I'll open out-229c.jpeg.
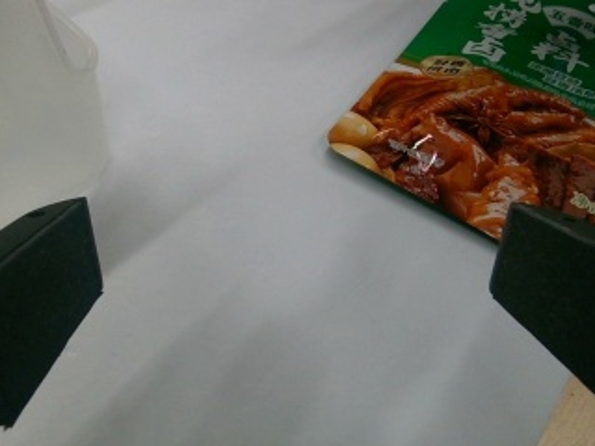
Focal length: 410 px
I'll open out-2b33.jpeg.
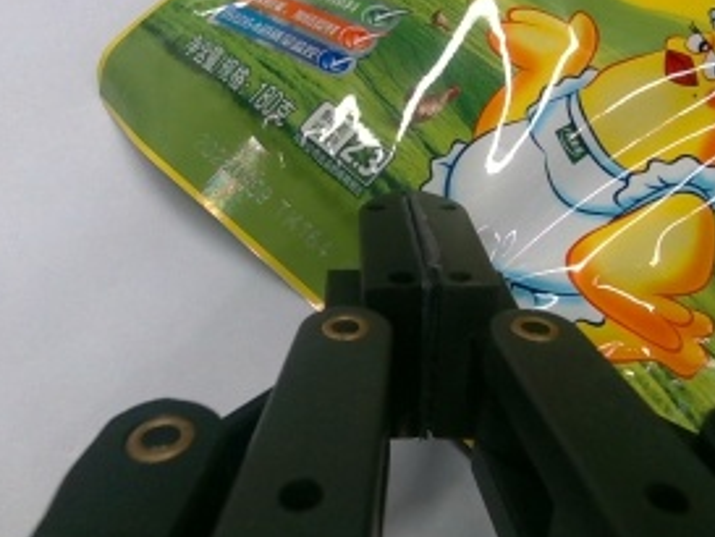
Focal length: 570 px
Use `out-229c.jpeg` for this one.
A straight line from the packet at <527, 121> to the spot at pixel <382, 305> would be 4.8 inches long.
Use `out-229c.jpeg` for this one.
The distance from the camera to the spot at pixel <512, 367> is 5.6 inches.
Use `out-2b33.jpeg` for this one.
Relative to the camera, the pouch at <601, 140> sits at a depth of 4.2 inches.
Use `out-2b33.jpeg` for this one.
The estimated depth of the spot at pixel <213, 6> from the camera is 5.0 inches.
